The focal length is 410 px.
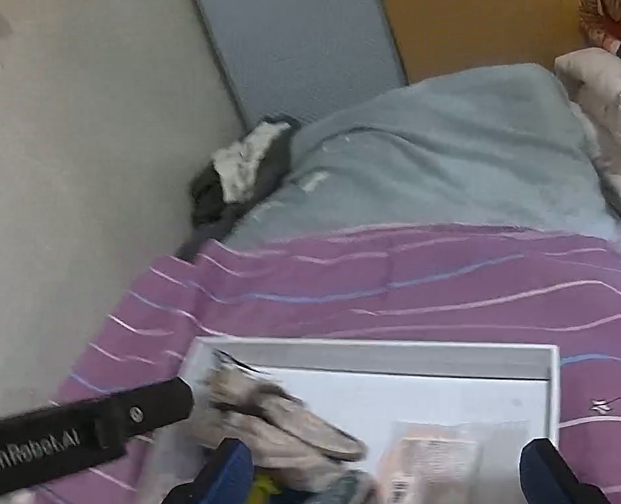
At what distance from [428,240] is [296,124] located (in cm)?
65.7

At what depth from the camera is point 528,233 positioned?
359 millimetres

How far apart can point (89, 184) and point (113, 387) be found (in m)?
0.39

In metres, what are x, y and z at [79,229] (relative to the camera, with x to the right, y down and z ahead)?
(-0.376, -0.054, 0.586)

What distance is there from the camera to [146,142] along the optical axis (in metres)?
0.75

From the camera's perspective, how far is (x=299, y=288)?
0.39 m

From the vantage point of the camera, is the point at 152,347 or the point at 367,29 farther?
the point at 367,29

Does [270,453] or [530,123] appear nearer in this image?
[270,453]

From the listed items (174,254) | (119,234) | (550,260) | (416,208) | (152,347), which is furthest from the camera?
(174,254)

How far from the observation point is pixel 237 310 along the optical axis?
1.300 feet

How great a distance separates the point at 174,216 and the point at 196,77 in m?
0.37

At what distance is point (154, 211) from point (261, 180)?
216 mm

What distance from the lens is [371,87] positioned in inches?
36.10

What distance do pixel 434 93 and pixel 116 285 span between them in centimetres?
65.5

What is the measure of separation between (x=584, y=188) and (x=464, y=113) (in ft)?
0.79

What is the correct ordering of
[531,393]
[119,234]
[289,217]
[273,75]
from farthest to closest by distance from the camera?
[273,75]
[119,234]
[289,217]
[531,393]

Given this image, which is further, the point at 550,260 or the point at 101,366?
the point at 101,366

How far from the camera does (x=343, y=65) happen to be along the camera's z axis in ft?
2.97

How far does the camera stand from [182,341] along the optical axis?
35.8 centimetres

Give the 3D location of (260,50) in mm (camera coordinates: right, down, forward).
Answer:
(-143, -509, 936)

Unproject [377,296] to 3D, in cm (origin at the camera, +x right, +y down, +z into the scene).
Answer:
(5.9, 3.9, 35.5)

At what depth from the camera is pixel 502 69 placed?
667mm

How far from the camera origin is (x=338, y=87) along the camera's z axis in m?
0.94
